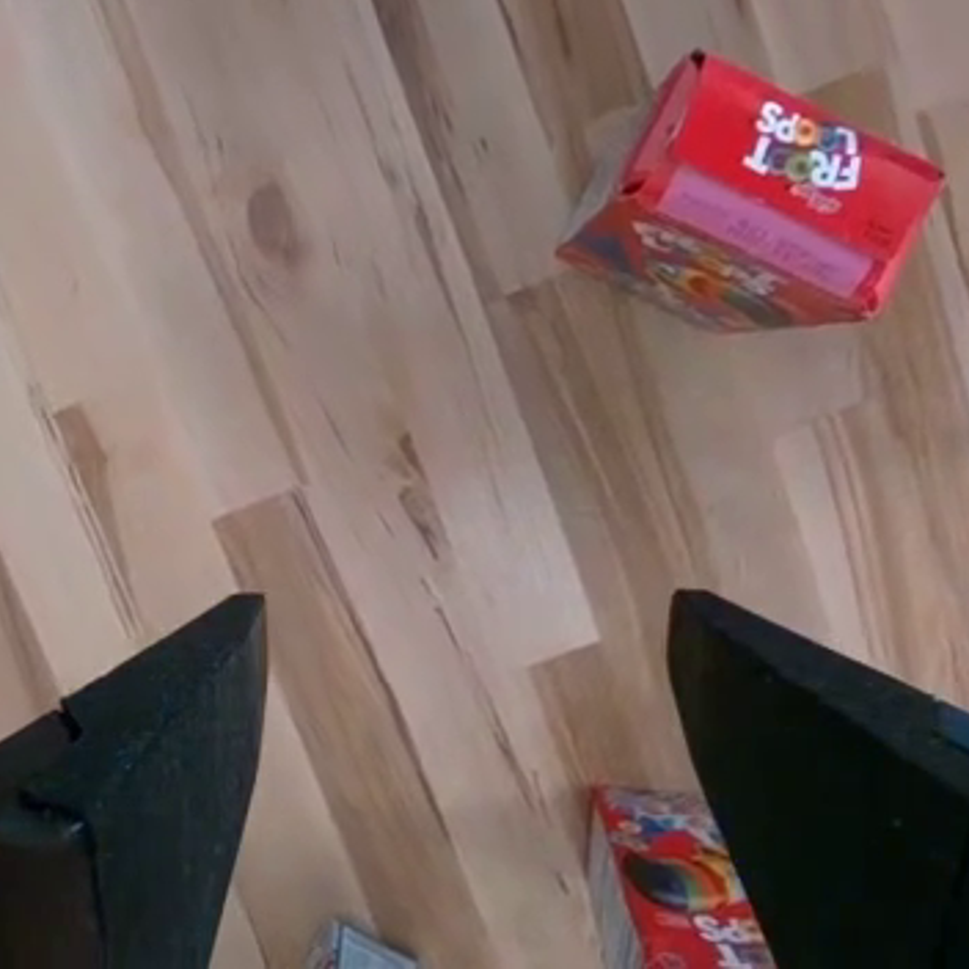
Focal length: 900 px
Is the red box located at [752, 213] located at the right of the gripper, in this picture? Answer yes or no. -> yes
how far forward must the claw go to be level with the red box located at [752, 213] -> Around 134 mm forward.
